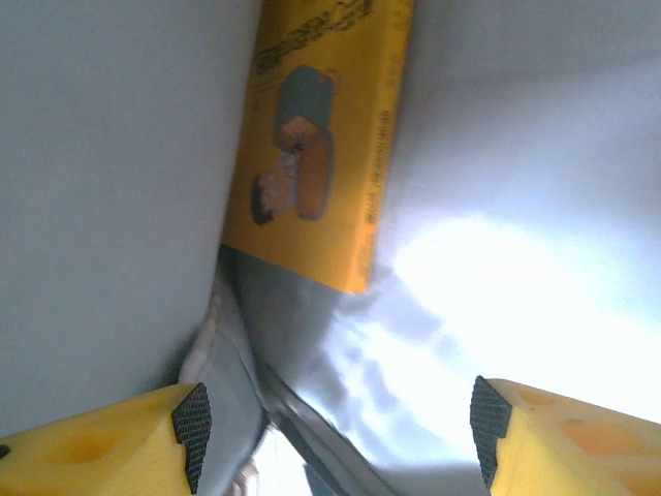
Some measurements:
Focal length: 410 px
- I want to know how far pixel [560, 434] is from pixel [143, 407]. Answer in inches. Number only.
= 2.9
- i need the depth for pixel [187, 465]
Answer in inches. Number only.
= 3.2
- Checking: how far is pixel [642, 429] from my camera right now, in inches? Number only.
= 2.6
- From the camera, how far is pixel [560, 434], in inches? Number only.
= 2.6
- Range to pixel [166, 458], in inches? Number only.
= 2.8
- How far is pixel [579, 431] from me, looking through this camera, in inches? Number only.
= 2.6
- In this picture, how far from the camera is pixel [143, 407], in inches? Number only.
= 3.0
